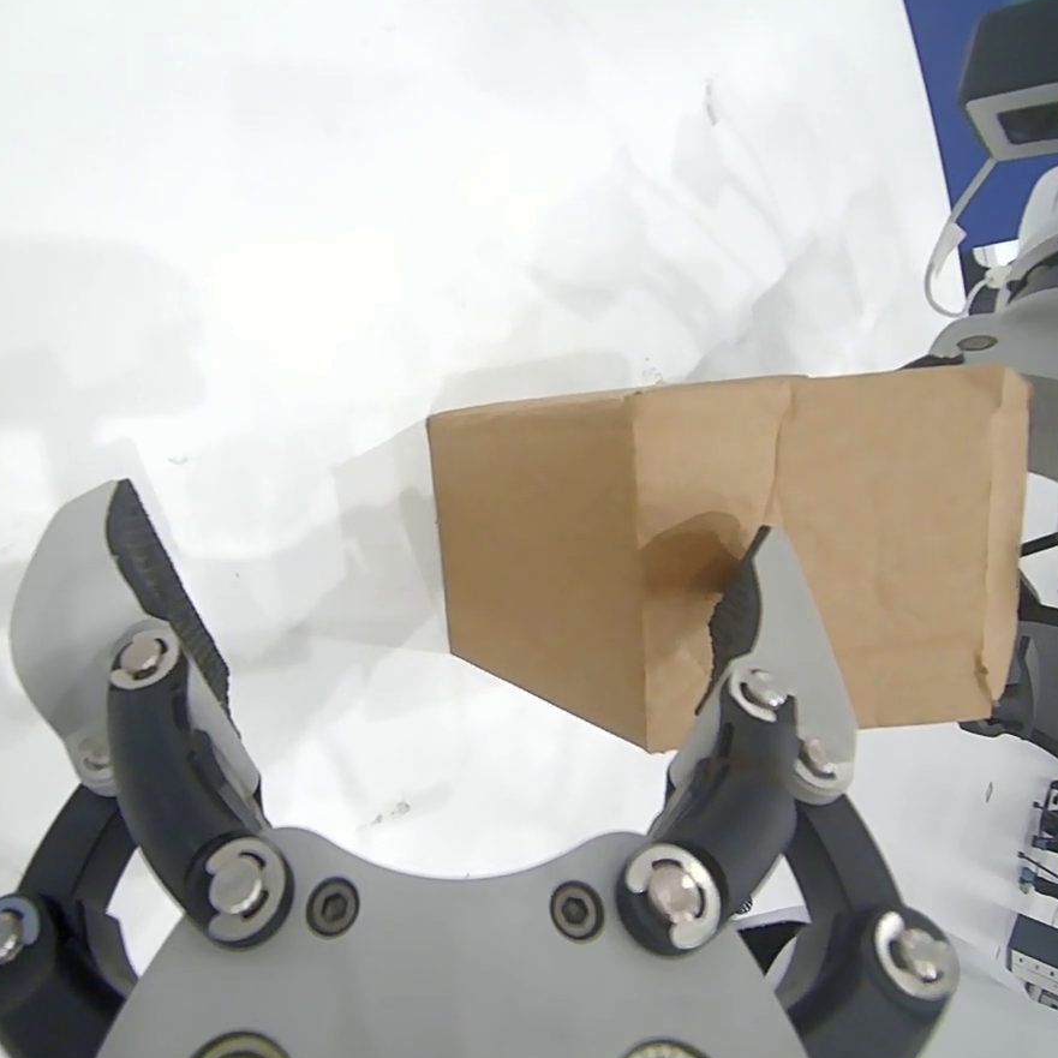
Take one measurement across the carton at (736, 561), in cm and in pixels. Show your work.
Actual size ≈ 14.7 cm
Edges: (444, 590), (1021, 534)
Size in the image = √((1021 − 444)² + (590 − 534)²) = 580 px
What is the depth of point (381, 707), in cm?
18.1
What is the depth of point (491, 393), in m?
0.198
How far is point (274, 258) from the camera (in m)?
0.154
